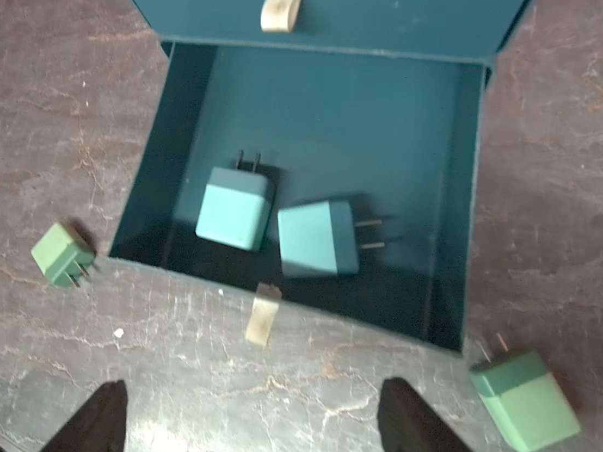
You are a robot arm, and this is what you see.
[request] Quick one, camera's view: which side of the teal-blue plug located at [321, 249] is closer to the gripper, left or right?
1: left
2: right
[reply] 1
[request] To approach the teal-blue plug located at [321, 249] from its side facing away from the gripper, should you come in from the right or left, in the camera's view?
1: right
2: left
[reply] 1
